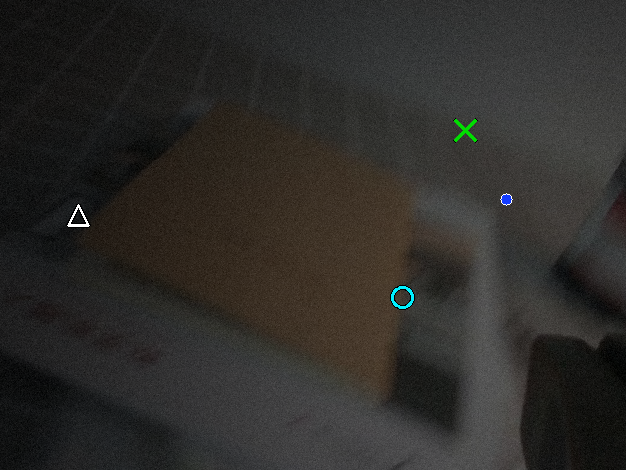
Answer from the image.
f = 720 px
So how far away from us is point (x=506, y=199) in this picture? About 25.5 inches.
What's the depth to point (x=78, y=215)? About 12.5 inches.
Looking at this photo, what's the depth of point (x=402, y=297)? About 14.1 inches.
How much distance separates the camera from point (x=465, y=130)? About 30.0 inches.
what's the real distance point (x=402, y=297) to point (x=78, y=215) About 6.2 inches.
